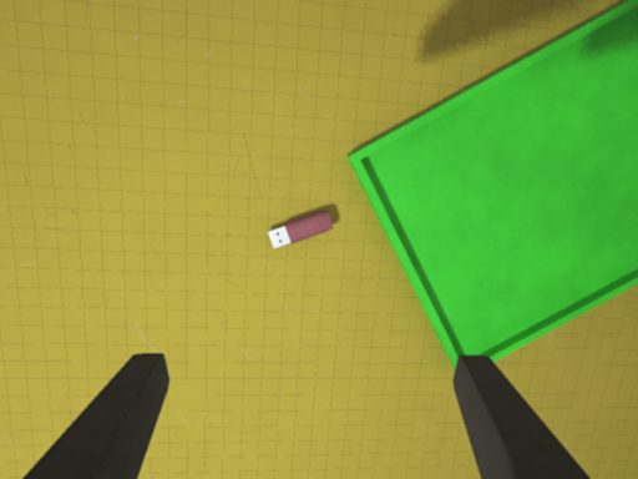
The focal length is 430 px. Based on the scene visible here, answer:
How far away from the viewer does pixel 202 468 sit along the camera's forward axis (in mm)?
327

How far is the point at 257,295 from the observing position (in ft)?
0.979

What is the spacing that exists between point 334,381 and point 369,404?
36 millimetres

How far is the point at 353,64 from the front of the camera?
26.9 cm

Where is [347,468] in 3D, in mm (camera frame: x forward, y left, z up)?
(342, -23, -184)

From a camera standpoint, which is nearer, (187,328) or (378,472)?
(187,328)

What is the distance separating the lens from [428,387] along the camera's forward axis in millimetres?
332

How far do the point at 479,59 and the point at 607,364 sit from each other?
26.4 centimetres

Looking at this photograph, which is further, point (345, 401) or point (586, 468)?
point (586, 468)

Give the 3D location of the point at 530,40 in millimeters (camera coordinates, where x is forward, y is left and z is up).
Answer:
(277, -138, 130)

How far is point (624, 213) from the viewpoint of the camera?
0.312 metres

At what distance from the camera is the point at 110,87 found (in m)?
0.256

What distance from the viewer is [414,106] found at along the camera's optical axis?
279 millimetres

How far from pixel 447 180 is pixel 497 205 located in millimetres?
42

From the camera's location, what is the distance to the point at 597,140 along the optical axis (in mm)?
296

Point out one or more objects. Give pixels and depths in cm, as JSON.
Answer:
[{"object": "plug", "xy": [300, 228], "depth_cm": 28.0}, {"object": "tray", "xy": [518, 191], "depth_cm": 29.8}]

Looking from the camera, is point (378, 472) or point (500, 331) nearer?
point (500, 331)

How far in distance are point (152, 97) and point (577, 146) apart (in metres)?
0.284
